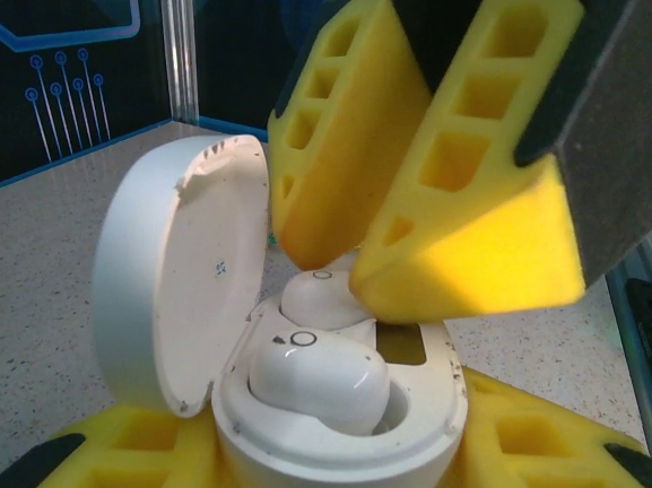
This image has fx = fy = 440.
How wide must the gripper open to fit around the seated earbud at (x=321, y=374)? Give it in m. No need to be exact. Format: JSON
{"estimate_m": 0.01}
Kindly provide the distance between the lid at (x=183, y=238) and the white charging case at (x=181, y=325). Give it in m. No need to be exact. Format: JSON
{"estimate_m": 0.01}
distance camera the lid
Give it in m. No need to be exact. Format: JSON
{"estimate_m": 0.06}
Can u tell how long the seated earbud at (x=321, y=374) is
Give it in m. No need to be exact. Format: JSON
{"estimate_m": 0.02}
